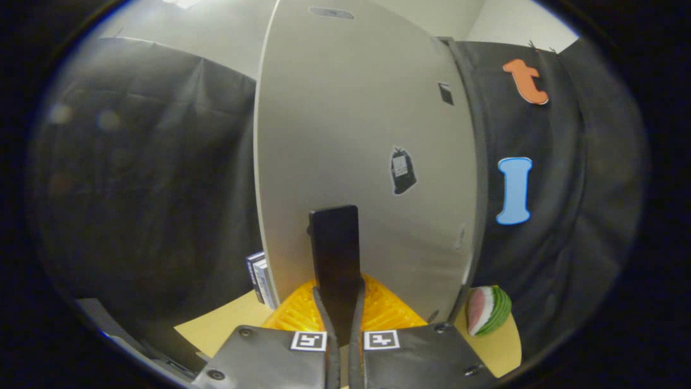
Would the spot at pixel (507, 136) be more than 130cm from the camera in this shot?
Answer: No
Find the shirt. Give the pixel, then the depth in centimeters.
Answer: I can't find the shirt in this picture.
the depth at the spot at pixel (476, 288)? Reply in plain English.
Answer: The z-distance from the camera to the spot at pixel (476, 288) is 61.9cm.
